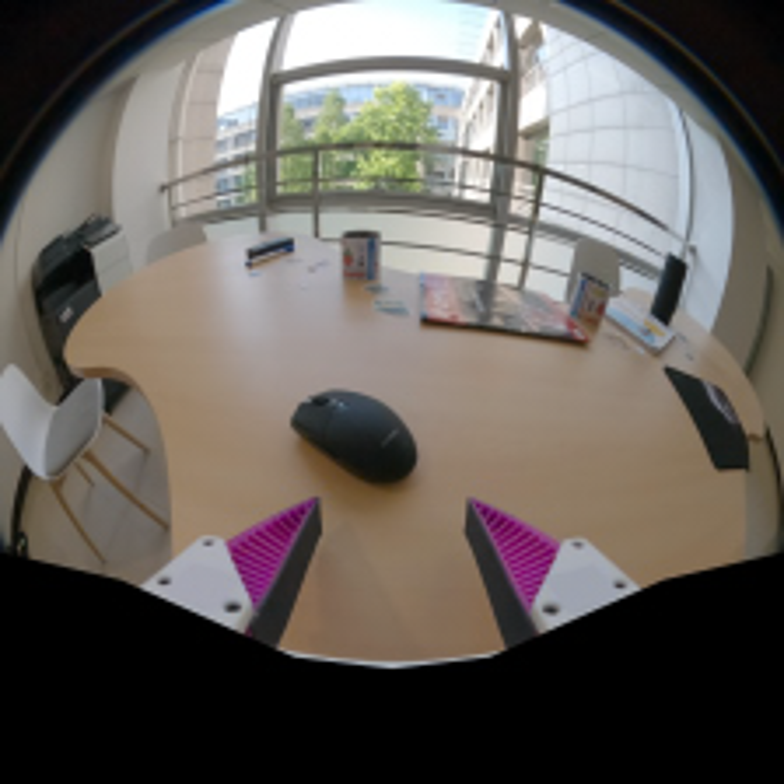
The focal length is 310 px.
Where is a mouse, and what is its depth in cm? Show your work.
Position in the image: (358, 432)
Endpoints: (340, 459), (381, 402)
Apparent size = √((381 - 340)² + (459 - 402)²) = 70 px
Real size ≈ 5.4 cm
Depth = focal length × real size / apparent size = 310 × 5.4 / 70 = 23.9 cm
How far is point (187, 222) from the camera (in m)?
1.714
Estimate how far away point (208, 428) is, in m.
0.252
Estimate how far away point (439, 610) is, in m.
0.152
